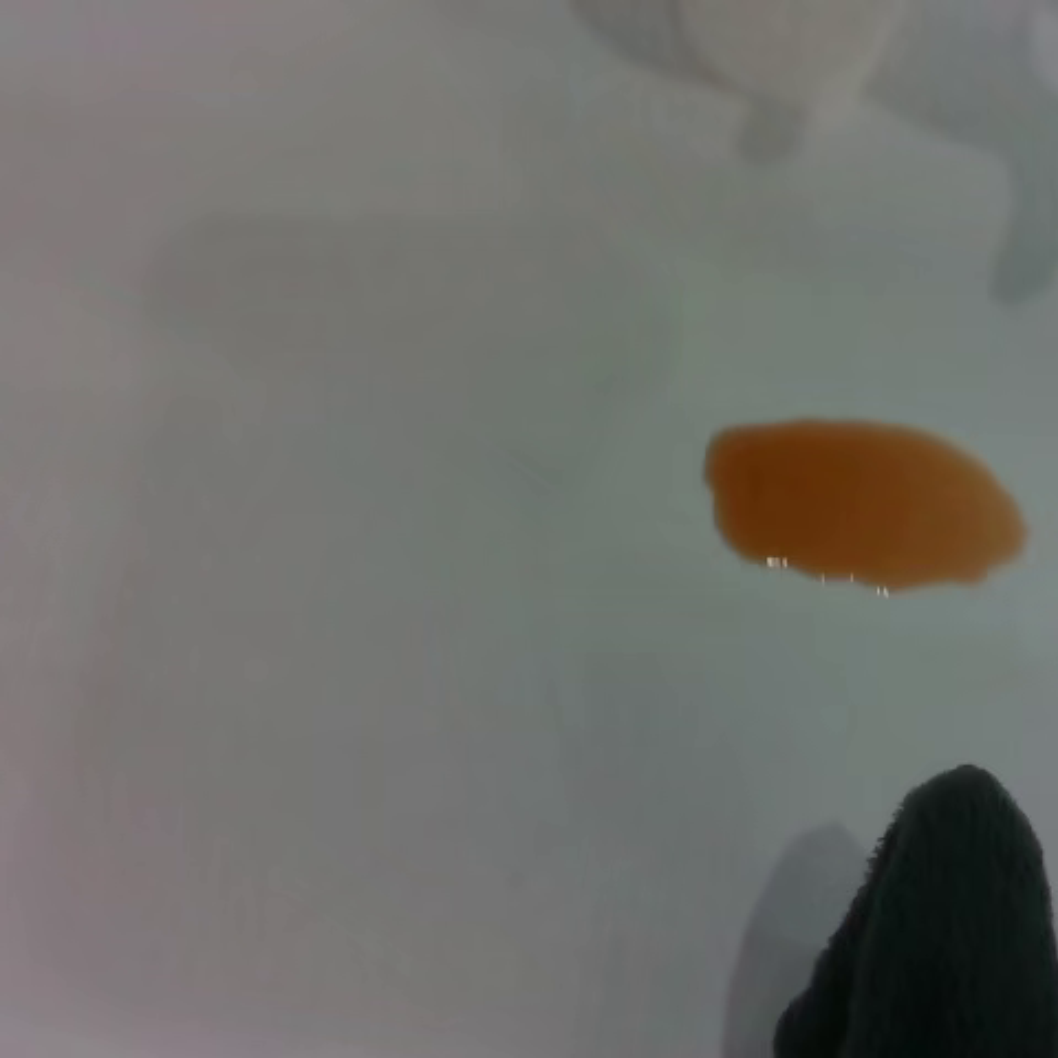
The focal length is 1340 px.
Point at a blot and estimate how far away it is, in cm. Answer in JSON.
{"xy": [878, 505], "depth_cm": 27.6}
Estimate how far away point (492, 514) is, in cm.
25.5
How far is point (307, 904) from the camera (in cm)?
21.2
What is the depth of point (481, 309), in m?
0.28
